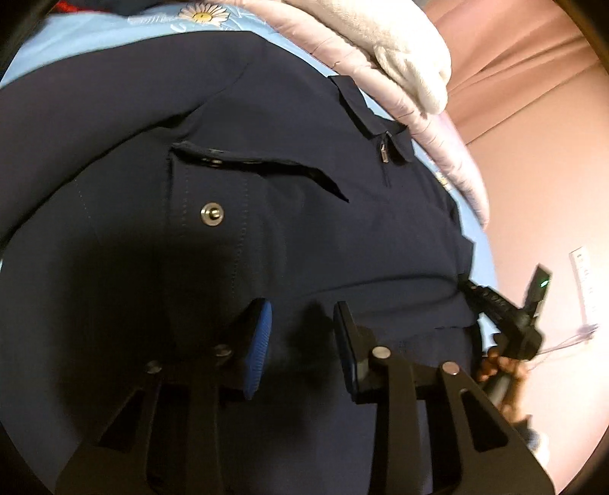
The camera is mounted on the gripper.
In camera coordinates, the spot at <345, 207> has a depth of 6.8 inches.
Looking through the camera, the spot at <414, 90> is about 13.1 inches away.
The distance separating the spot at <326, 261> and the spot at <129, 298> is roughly 4.6 inches.
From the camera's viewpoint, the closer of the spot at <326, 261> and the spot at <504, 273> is the spot at <326, 261>.
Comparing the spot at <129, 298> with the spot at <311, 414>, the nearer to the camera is the spot at <129, 298>.
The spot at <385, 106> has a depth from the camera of 13.9 inches.
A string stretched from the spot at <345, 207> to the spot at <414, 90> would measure 14.2 inches.
